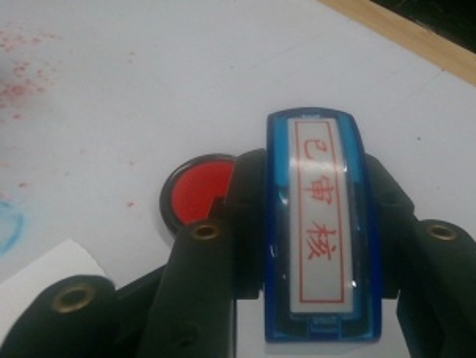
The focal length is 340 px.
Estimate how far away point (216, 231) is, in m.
0.07
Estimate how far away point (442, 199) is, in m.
0.24
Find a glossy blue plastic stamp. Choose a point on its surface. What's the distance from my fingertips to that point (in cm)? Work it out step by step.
Where the fingertips would meet: pixel (302, 188), depth ≈ 11.2 cm
Glossy blue plastic stamp: pixel (320, 275), depth ≈ 7.3 cm
Ahead = object depth - fingertip depth = 7.3 - 11.2 = -3.9 cm
Right of the fingertips ≈ 0.1 cm
Down from the fingertips ≈ 1.6 cm
Total distance = √(ahead² + right² + down²) = √((-3.9)² + 0.1² + 1.6²) = 4.2 cm
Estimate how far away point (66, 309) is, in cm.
5.5
